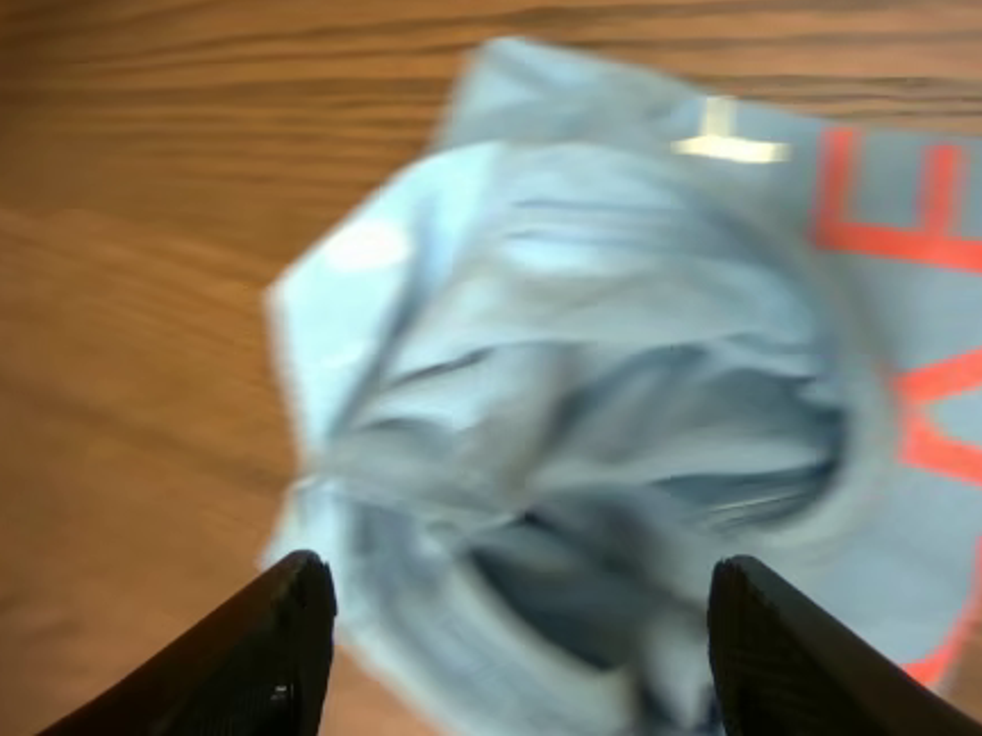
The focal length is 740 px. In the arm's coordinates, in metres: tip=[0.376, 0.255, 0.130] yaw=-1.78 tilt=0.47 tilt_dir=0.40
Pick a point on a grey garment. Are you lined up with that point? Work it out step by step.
Grey garment: at (594, 364)
Going straight down, the gripper lands at: (633, 431)
Error right in the picture ~ -0.011 m
Error up in the picture ~ 0.018 m
Picture right, in the arm's axes = (cos(yaw), sin(yaw)) = (cos(-1.78), sin(-1.78)) = (-0.208, -0.978)
Picture up, in the arm's axes = (-sin(yaw), cos(yaw)) = (0.978, -0.208)
Move = error right * picture right + error up * picture up = -0.011 * (-0.208, -0.978) + 0.018 * (0.978, -0.208) = (0.020, 0.007) m
New position = tip + move = (0.376, 0.255) + (0.020, 0.007) = (0.396, 0.262) m
Distance to move = sqrt(0.020**2 + 0.007**2) = 0.021 m
Lined up (within 0.02 m)? 0.021 >= 0.02, so no
